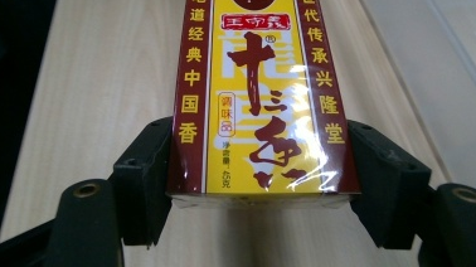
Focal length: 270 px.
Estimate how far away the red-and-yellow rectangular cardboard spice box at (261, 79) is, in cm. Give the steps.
Actual size ≈ 5.2 cm
Endpoints: (178, 85), (335, 75)
Size in the image = √((335 - 178)² + (85 - 75)²) = 157 px
Depth = focal length × actual size / size in the image = 270 × 5.2 / 157 = 8.9 cm
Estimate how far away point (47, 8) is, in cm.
28.3
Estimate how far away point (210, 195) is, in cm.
7.5
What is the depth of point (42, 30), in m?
0.273
